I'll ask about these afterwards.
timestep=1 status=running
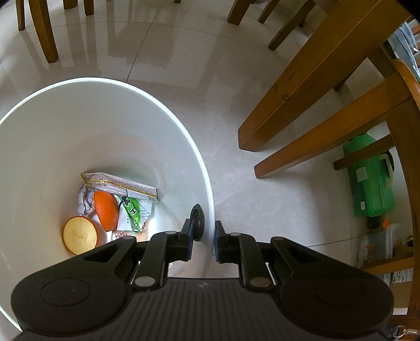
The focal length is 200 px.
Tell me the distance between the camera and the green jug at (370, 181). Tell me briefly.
The depth is 53 centimetres.
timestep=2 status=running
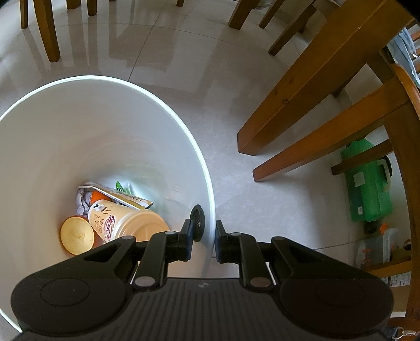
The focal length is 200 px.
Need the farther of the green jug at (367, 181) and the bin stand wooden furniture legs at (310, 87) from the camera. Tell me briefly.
That would be the green jug.
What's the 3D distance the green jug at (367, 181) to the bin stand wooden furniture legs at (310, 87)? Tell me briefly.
That's roughly 51 centimetres.
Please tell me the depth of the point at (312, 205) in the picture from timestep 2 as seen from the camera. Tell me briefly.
It's roughly 51 centimetres from the lens.
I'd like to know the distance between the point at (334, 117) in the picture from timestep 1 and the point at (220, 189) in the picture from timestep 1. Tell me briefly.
Roughly 27 centimetres.
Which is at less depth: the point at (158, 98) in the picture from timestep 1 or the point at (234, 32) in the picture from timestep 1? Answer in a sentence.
It looks like the point at (158, 98) in the picture from timestep 1 is nearer.
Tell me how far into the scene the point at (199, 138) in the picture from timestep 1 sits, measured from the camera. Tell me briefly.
It's about 44 centimetres away.
